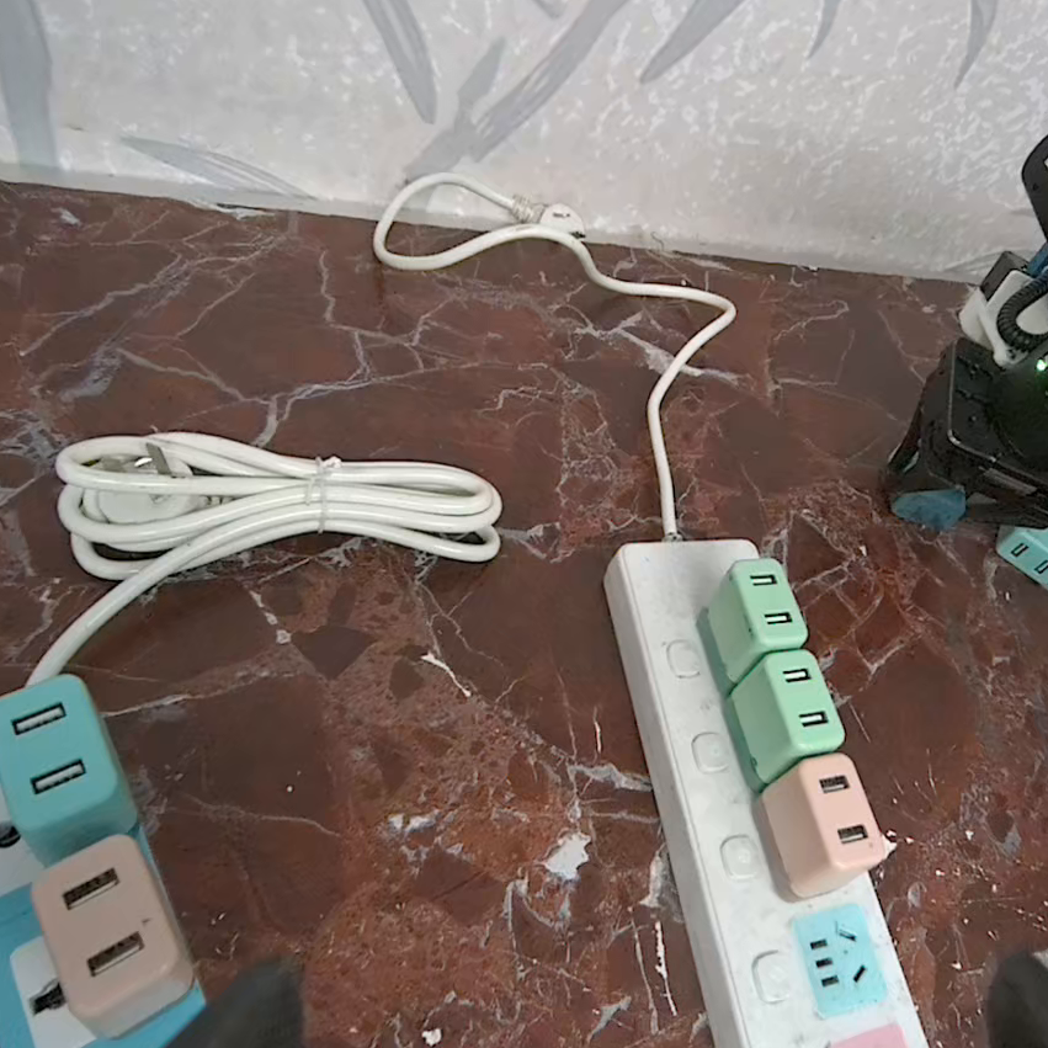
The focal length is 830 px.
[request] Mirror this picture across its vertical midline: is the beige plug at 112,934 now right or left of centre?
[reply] Right.
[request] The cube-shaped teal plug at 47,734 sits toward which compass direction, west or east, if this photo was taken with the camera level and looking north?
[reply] West.
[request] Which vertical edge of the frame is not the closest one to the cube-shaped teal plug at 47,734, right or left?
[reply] Right.
